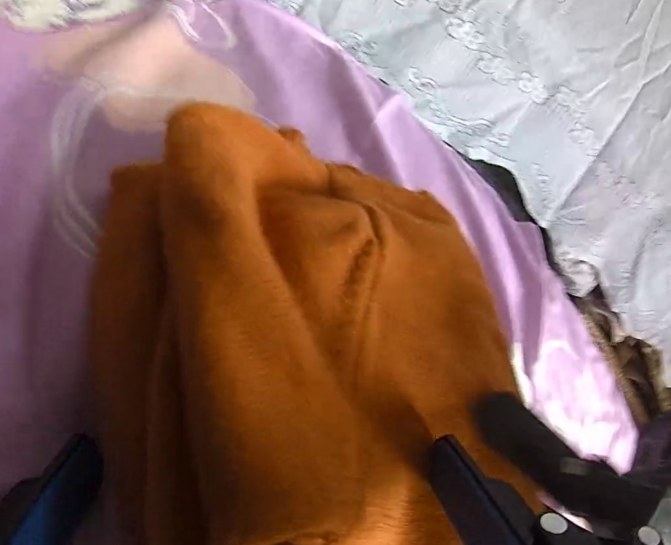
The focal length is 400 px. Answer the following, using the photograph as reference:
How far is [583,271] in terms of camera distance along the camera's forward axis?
580 millimetres

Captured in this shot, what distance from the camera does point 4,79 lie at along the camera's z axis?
4.71 inches

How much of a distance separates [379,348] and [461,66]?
1.696 ft

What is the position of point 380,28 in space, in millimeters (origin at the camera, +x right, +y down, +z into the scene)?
(76, -339, 476)

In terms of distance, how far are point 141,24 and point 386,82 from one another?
36.3 cm

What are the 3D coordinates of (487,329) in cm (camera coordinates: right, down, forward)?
(5.7, 1.9, 13.9)

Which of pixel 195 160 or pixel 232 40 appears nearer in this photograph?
pixel 195 160

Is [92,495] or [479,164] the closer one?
[92,495]

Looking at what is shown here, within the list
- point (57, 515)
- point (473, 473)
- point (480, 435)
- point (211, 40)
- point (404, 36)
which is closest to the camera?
point (57, 515)

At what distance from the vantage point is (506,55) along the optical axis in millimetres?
457

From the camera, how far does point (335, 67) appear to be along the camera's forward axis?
14.86 inches

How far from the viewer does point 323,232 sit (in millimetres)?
112

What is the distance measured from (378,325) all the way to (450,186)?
287 millimetres

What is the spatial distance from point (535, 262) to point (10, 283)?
480 millimetres

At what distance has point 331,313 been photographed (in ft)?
0.331

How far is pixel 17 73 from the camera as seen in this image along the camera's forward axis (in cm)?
12.7

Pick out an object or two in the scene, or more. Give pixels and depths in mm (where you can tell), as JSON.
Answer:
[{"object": "white lace bedcover", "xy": [561, 68]}, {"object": "orange knitted garment", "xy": [270, 358], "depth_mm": 73}]

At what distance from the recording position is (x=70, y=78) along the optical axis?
0.489ft
